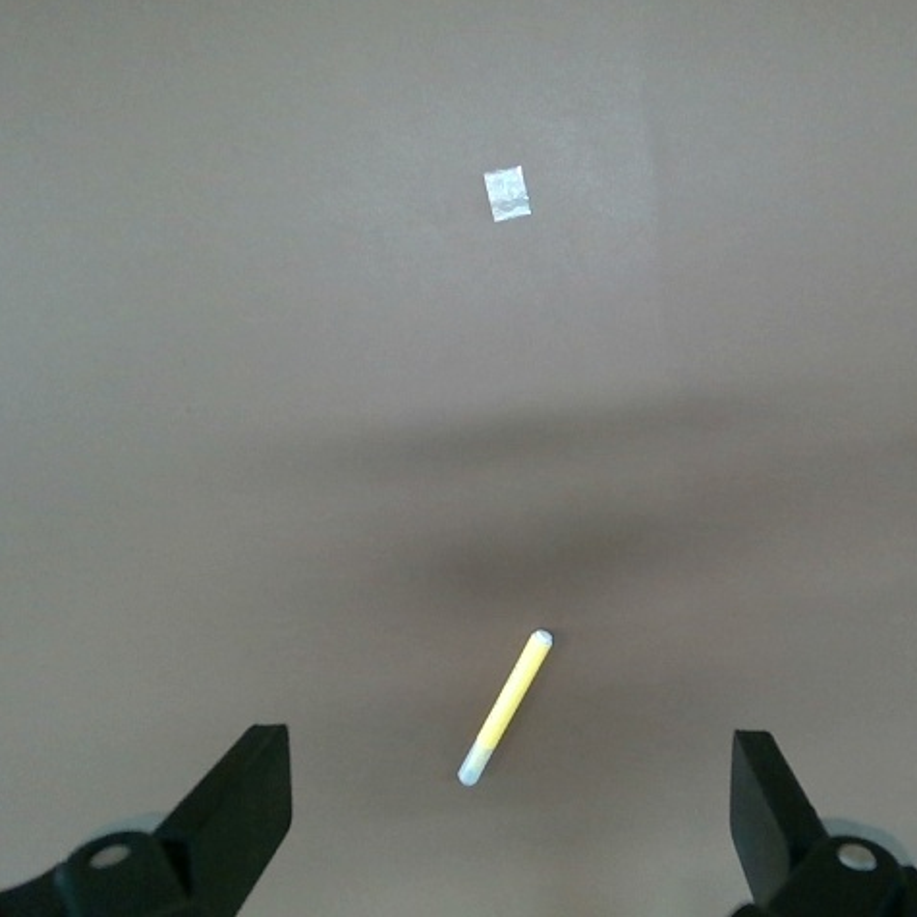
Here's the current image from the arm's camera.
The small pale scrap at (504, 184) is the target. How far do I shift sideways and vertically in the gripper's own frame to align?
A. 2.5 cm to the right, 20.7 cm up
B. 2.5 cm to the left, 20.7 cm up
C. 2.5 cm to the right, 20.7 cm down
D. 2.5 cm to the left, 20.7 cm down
B
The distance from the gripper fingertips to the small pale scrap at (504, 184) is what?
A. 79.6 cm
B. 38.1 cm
B
